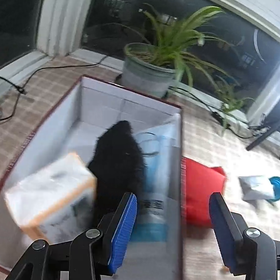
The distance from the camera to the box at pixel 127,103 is 0.33 m.
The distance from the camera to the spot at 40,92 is 0.40 m.
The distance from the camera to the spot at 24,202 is 0.13 m.
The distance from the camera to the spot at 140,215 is 0.19 m.
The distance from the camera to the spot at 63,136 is 0.32 m.
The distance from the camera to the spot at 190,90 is 0.58 m.
